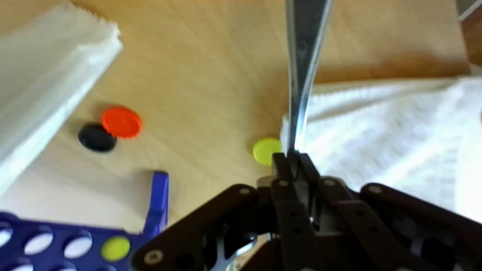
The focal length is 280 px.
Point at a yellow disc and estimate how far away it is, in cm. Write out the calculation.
Location: (265, 150)
Opposite edges: (252, 151), (281, 151)
Size in pixels = 281 − 252 = 29 px
True size ≈ 2.7 cm
Depth = focal length × true size / size in pixels = 280 × 2.7 / 29 = 26.1 cm
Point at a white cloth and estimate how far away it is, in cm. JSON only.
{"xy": [376, 143], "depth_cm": 22.2}
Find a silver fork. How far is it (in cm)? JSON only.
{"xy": [307, 45], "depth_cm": 12.3}
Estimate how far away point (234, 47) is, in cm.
19.5
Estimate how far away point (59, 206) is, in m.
0.332
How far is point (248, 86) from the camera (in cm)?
21.5
